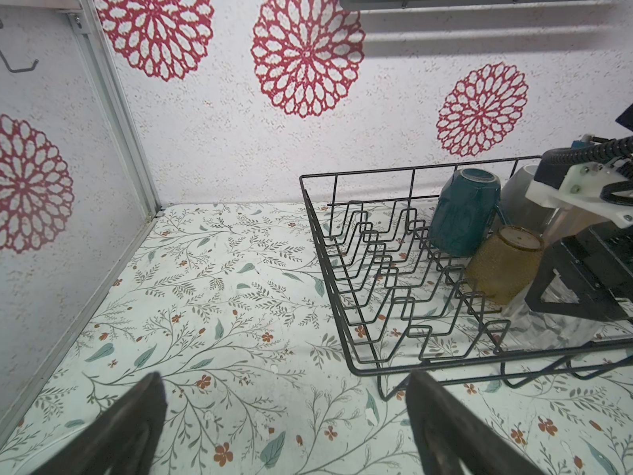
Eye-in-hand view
Operator: Give the depth of the spot at <20, 267> relative to the camera.
A: 31.9 cm
B: 15.6 cm
C: 22.3 cm
Robot: A: 31.9 cm
Operator: So how far away from us is the spot at <560, 69> in this picture?
A: 52.3 cm
B: 22.0 cm
C: 33.9 cm
D: 14.3 cm
Robot: A: 52.3 cm
Operator: the depth at the spot at <75, 209>?
A: 40.1 cm
B: 64.1 cm
C: 25.1 cm
D: 102.5 cm
Robot: A: 40.1 cm
Operator: What distance is the spot at <489, 312> from the camera at?
A: 80.9 cm
B: 37.9 cm
C: 8.3 cm
D: 17.8 cm
Robot: B: 37.9 cm
Operator: Give me the depth of the spot at <20, 349>.
A: 10.7 cm
B: 54.9 cm
C: 31.8 cm
D: 18.4 cm
Robot: C: 31.8 cm
Operator: What is the depth value of the spot at <36, 417>?
A: 13.6 cm
B: 50.5 cm
C: 7.0 cm
D: 26.2 cm
Robot: D: 26.2 cm
Operator: What's the straight distance from the spot at <20, 267> over to the spot at <560, 69>?
A: 91.7 cm
B: 54.0 cm
Robot: A: 91.7 cm
Operator: Tell me how far into the scene the spot at <328, 29> sits, measured from the camera.
A: 74.8 cm
B: 45.2 cm
Robot: B: 45.2 cm
